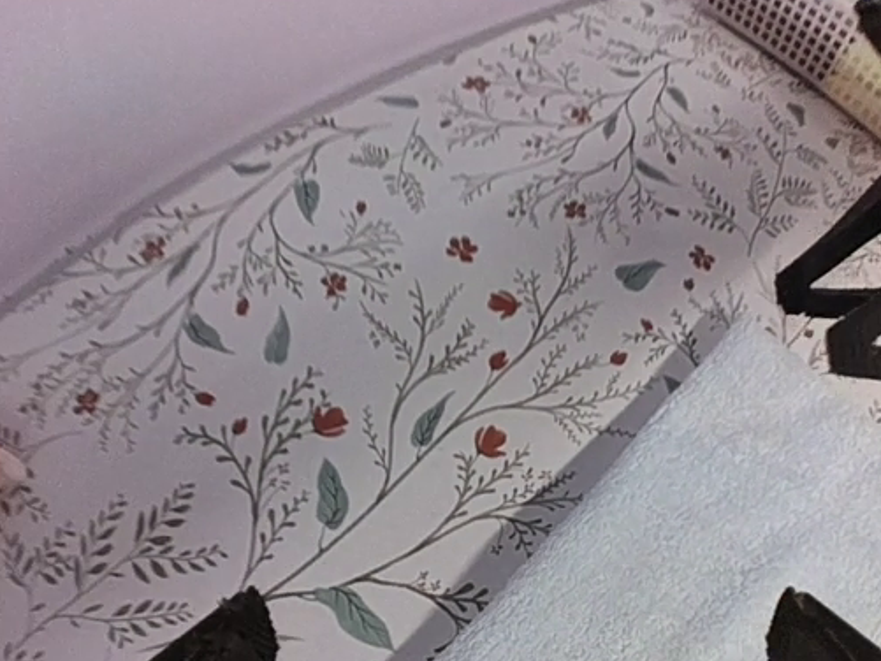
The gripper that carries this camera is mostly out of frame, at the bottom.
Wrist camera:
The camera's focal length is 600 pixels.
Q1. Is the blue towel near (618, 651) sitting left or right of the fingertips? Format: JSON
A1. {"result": "right"}

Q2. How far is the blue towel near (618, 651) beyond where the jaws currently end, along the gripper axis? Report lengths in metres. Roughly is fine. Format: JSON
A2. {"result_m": 0.09}

